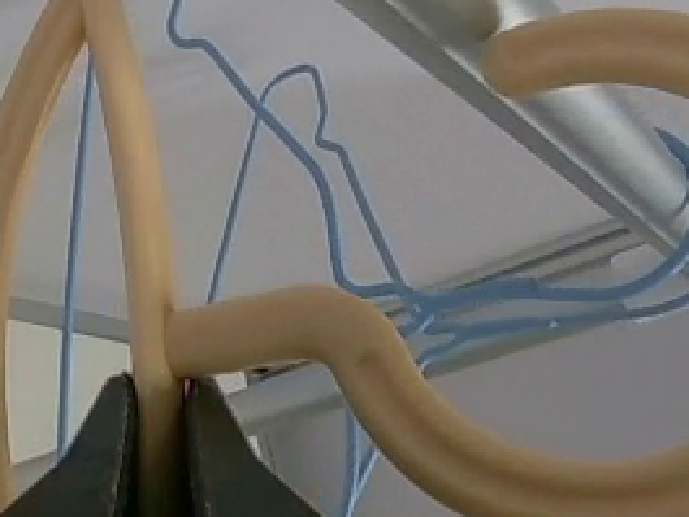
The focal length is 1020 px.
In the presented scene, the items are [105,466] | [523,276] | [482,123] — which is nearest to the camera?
[105,466]

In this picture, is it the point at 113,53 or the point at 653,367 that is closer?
the point at 113,53

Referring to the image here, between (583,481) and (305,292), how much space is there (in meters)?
0.040

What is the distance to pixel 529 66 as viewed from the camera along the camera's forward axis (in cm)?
13.7

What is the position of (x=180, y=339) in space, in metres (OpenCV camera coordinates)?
(-0.022, 0.011, 0.134)

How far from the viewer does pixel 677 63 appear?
13.0cm

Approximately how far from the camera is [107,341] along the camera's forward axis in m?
0.897

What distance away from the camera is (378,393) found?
0.410 ft

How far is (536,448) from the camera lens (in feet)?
3.385

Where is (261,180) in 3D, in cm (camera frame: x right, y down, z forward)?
(-6.0, -5.5, 72.0)

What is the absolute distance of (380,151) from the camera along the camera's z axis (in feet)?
2.369

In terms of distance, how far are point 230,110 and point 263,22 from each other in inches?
3.66

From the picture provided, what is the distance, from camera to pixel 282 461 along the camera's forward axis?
114.4 cm

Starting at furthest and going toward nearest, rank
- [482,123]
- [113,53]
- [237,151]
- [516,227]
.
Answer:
[516,227] > [482,123] > [237,151] > [113,53]

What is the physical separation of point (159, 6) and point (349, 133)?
218 mm

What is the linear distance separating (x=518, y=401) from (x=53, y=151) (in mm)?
602

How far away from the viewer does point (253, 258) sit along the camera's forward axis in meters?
0.863

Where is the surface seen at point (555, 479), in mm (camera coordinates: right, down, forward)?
(23, 25, 120)

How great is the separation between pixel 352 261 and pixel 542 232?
19.0 cm

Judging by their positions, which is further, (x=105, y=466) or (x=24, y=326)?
(x=24, y=326)

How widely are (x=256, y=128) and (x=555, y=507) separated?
1.733ft

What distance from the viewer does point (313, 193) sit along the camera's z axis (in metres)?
0.765

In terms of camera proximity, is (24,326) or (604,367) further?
(604,367)
